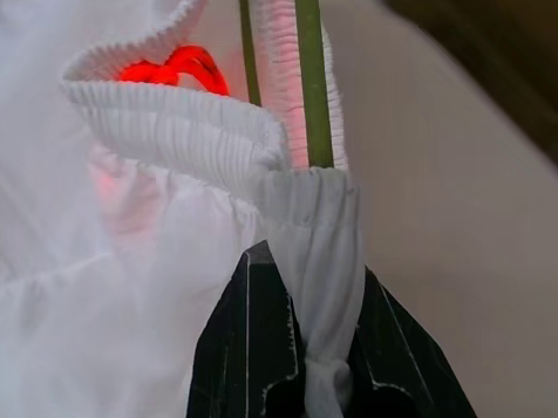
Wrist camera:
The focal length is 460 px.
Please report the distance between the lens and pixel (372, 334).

~64 mm.

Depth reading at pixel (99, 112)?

~119 mm.

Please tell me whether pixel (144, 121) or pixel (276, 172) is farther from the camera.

Pixel (144, 121).

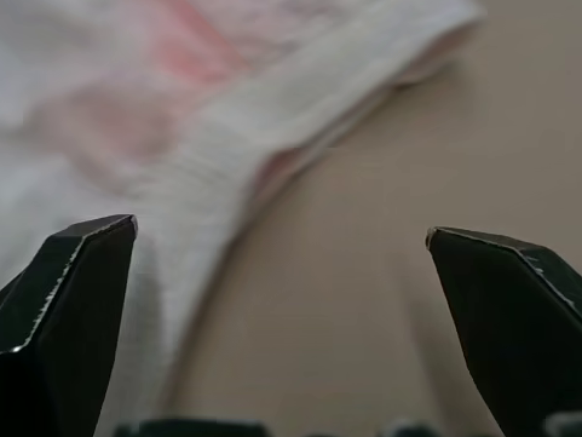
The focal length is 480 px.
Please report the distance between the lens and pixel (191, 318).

~109 mm.

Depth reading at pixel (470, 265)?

~90 mm.

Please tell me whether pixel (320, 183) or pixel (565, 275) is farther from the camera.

Pixel (320, 183).

